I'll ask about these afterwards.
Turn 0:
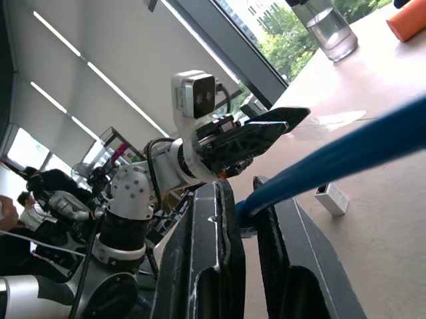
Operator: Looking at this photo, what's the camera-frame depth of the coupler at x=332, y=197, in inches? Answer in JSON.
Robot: {"result_in": 10.7}
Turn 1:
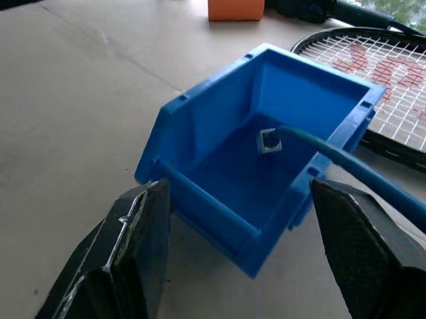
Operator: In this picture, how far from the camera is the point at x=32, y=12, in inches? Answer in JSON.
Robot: {"result_in": 20.4}
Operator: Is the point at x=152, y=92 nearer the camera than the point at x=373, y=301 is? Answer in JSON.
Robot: {"result": false}
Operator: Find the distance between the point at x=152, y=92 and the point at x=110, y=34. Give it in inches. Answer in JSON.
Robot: {"result_in": 7.9}
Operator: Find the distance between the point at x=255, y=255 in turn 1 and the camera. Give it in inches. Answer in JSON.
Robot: {"result_in": 5.7}
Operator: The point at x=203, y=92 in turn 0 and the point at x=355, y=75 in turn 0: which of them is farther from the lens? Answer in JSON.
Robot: {"result": "point at x=355, y=75 in turn 0"}
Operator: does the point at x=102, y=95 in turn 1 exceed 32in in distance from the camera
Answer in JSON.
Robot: {"result": false}
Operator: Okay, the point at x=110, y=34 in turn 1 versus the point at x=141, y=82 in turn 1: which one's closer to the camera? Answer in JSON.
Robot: {"result": "point at x=141, y=82 in turn 1"}
